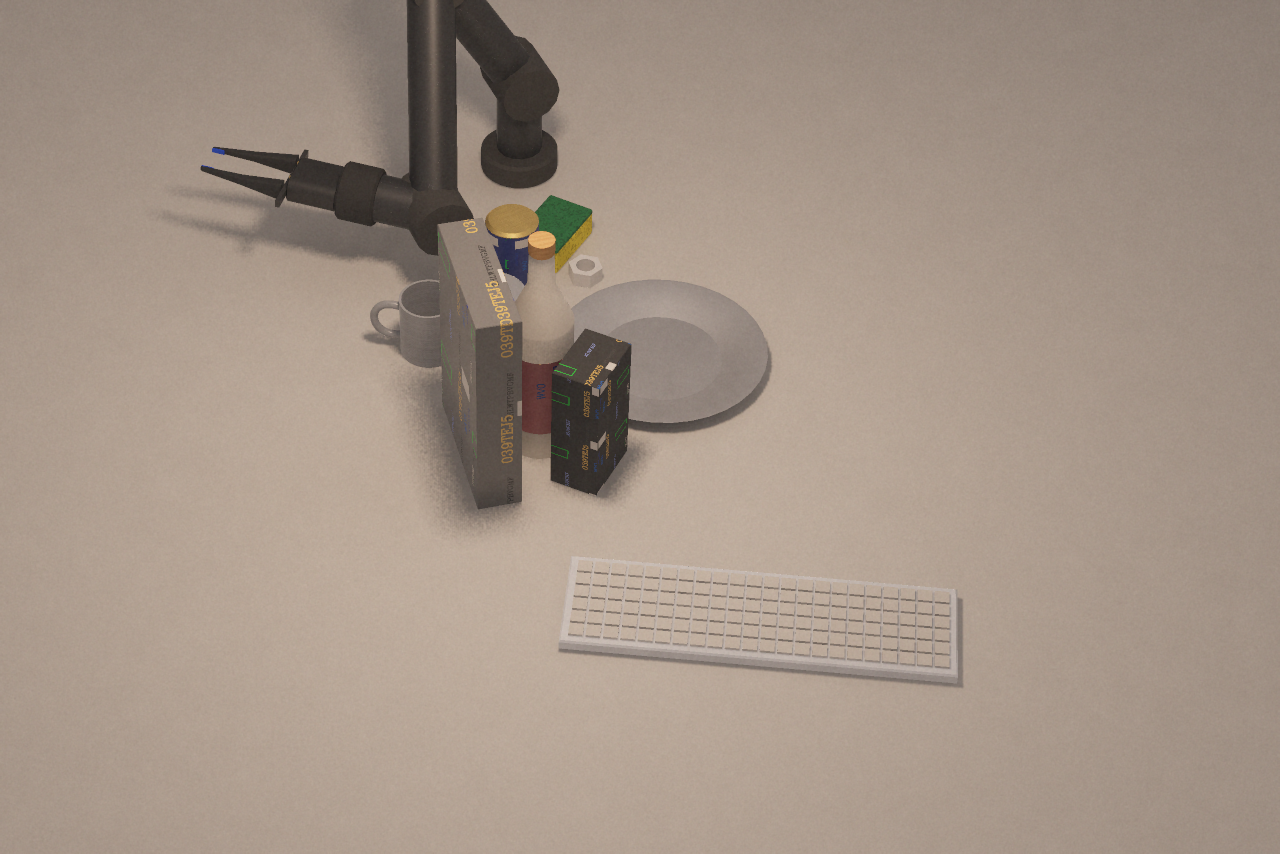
Q1. How far is the keyboard seen at (761, 619) from where the picture was taken?
(A) 2.75 m (B) 4.72 m (C) 1.60 m
A1. A

Q2. Give the depth of the box seen at (590, 411) relative to the camera.
(A) 2.81 m (B) 0.53 m (C) 0.93 m (D) 1.61 m
A2. A

Q3. i need the depth for the mug seen at (415, 323)
(A) 6.96 m (B) 4.57 m (C) 10.59 m (D) 3.01 m
A3. D

